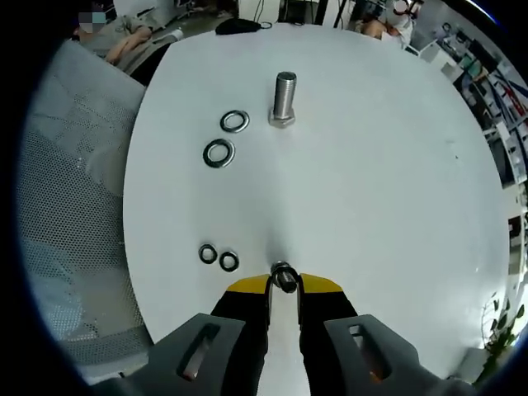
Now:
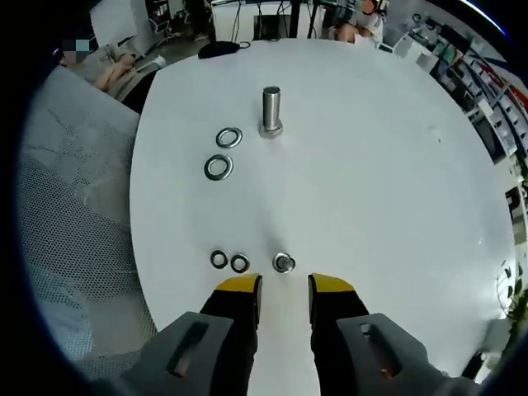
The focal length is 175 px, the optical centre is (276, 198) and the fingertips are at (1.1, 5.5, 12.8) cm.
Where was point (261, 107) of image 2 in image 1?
[274, 93]
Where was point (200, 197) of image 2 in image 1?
[196, 185]
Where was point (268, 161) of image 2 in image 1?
[275, 152]
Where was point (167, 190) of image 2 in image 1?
[162, 173]
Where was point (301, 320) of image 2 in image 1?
[288, 321]
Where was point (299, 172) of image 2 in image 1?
[306, 170]
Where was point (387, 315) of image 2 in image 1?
[375, 317]
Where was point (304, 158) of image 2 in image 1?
[314, 155]
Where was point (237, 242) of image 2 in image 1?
[229, 238]
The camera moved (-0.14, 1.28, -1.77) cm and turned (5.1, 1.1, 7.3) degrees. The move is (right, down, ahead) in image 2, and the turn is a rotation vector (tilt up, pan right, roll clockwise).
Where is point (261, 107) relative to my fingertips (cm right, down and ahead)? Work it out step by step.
In image 1: (274, 93)
Lens distortion: too large to triangulate
Estimated depth ≈ 24.3 cm
Right of the camera ≈ -2.2 cm
Down from the camera ≈ -13.9 cm
From the fingertips = (right, down, depth) - fingertips = (-2.2, -13.9, 24.3) - (1.1, 5.5, 12.8) = (-3.3, -19.4, 11.5) cm
Would closing now pinch that exact spot? no
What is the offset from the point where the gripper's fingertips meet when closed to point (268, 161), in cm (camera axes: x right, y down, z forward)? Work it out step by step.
In image 1: (275, 152)
Lens distortion: small
With the camera's turn undone = (275, 152) rotated by (-5.1, -1.1, -7.3) degrees = (267, 169)
Shift in y = 169 - 161 = 8 px, too small to triangulate
Estimated depth ≈ 20.9 cm
Right of the camera = (x - centre x) * depth / focal length = (268 - 276) * 20.9 / 175 = -1.0 cm
Down from the camera = (y - centre y) * depth / focal length = (161 - 198) * 20.9 / 175 = -4.4 cm
From the fingertips = (right, down, depth) - fingertips = (-1.0, -4.4, 20.9) - (1.1, 5.5, 12.8) = (-2.1, -9.9, 8.1) cm
Would closing now pinch that exact spot? no
